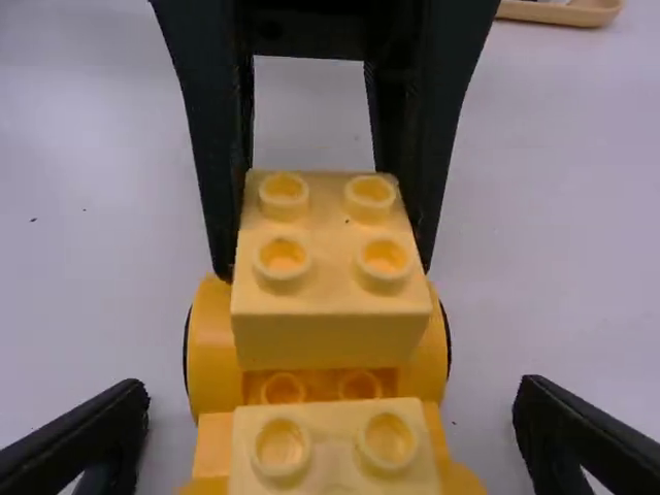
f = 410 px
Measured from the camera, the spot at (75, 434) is 0.069 m away.
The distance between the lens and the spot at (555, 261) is 0.147 m.
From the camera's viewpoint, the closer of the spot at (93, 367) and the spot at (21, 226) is the spot at (93, 367).
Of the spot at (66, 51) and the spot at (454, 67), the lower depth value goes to the spot at (454, 67).
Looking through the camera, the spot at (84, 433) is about 0.071 m away.
